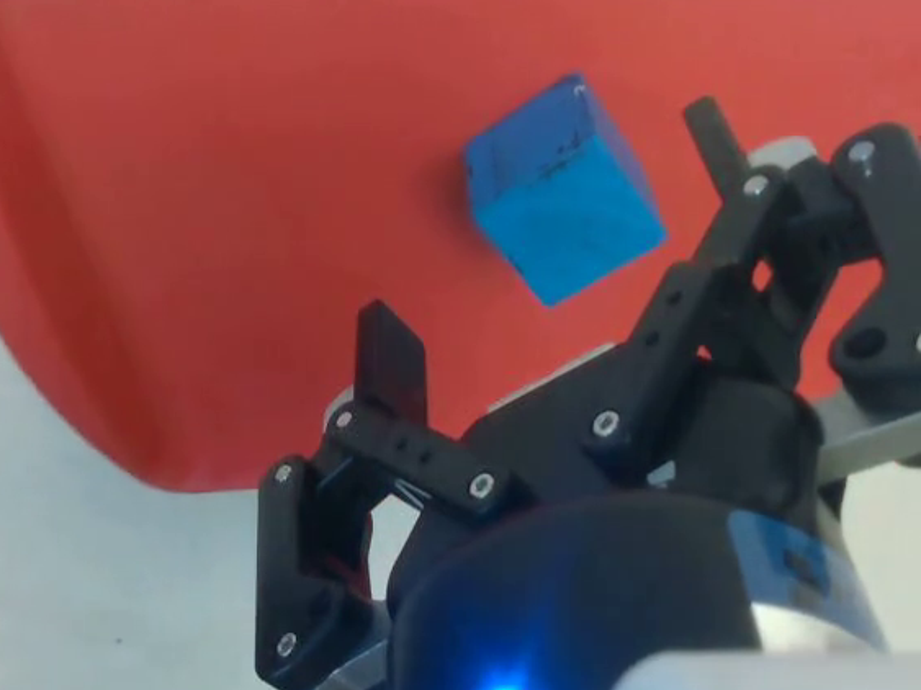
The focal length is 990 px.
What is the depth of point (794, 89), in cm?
34.8
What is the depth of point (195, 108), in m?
0.354
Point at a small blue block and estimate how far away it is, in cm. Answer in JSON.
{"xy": [563, 201], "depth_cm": 32.2}
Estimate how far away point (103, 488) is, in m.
0.487
